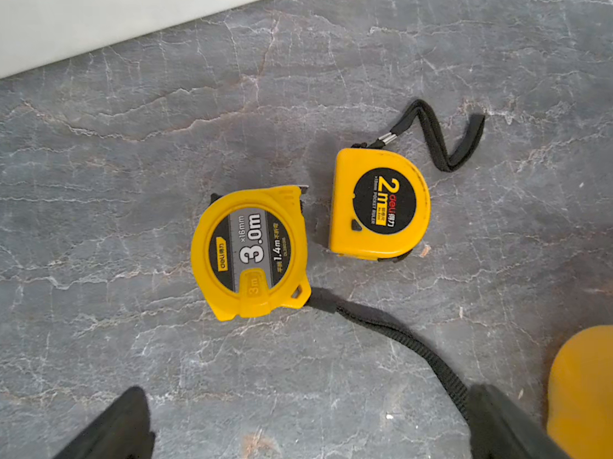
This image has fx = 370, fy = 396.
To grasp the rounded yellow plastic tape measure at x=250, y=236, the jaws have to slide left.
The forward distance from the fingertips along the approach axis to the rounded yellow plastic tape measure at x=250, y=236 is 9.4 cm.
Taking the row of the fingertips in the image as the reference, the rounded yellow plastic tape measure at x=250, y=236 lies above it.
